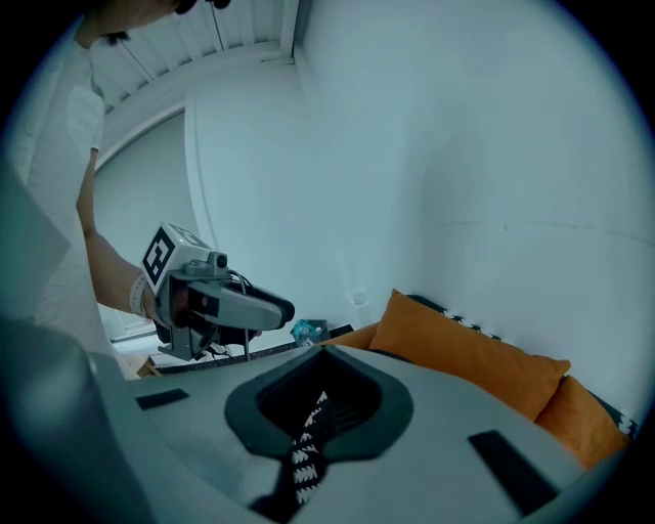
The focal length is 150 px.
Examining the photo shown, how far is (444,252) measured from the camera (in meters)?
0.400

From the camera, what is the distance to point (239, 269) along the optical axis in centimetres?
103.0

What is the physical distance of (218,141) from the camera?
80.4cm

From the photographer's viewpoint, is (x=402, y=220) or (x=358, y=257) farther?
(x=358, y=257)

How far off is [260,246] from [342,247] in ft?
1.872

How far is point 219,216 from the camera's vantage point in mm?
929

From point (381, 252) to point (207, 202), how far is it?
1.193m

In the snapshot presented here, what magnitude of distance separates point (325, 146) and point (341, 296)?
1079 mm

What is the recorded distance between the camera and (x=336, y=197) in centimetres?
99.7

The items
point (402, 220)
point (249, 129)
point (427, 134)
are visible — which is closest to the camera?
point (427, 134)

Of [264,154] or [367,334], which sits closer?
[367,334]

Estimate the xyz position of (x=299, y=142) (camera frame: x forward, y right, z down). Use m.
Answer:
(0.899, -0.198, -0.830)

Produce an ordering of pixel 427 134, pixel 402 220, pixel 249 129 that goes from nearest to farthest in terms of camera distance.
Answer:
pixel 427 134
pixel 402 220
pixel 249 129

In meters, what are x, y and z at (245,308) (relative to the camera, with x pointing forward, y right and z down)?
(0.133, -0.078, 0.043)

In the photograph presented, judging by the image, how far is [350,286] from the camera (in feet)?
3.618

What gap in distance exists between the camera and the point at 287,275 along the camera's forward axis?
1.080 m

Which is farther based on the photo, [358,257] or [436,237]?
[358,257]

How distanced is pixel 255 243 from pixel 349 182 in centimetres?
73.2

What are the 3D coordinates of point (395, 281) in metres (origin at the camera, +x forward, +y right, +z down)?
(0.693, 0.319, 0.089)

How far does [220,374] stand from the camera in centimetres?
5.6

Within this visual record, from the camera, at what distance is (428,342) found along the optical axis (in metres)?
0.312

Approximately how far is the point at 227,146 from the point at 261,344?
157.7cm

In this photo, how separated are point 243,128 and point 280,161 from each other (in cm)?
41.1
